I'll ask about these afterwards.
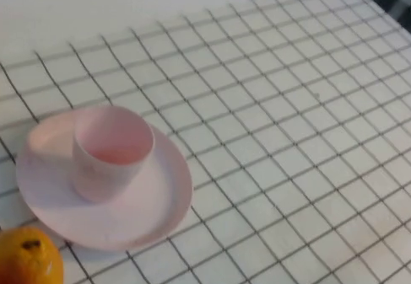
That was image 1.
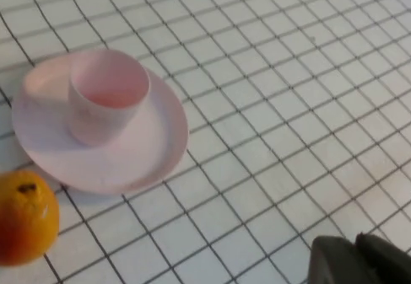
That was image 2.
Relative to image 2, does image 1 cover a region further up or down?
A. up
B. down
A.

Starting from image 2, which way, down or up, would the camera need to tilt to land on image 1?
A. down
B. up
B.

